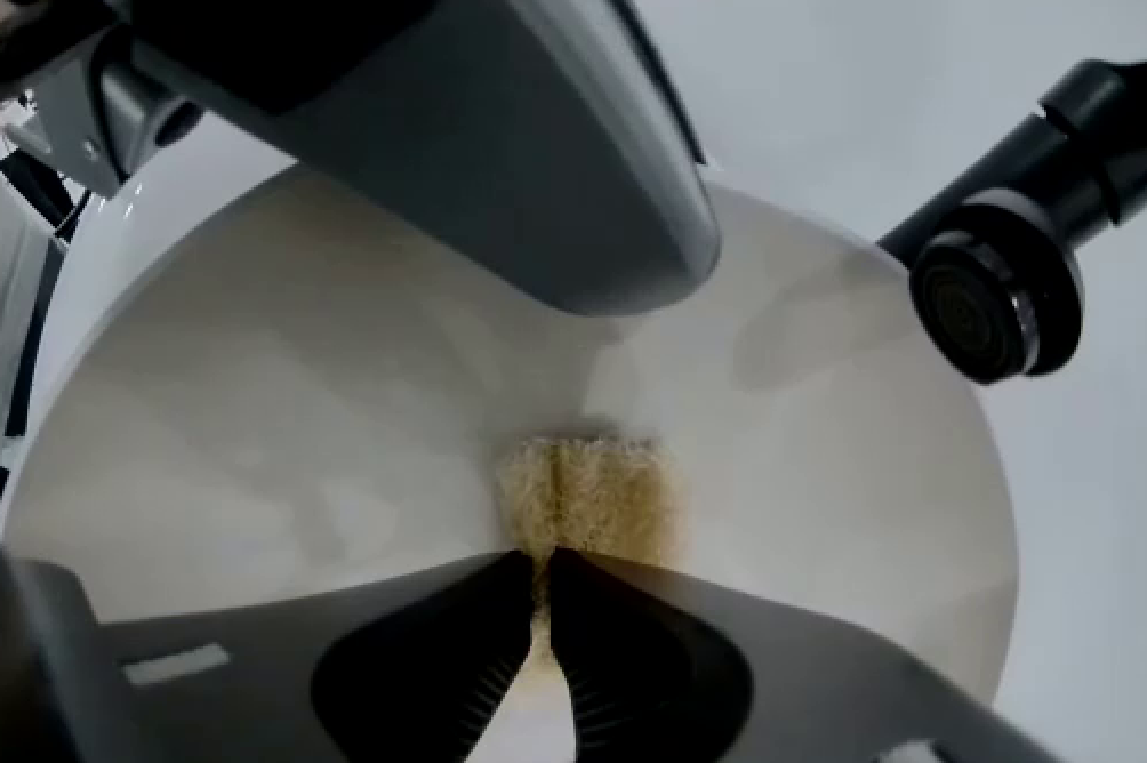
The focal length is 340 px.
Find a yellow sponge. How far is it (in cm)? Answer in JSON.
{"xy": [583, 499], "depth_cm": 10.4}
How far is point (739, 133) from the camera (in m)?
0.158
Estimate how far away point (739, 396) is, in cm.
9.4
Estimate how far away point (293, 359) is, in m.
0.091
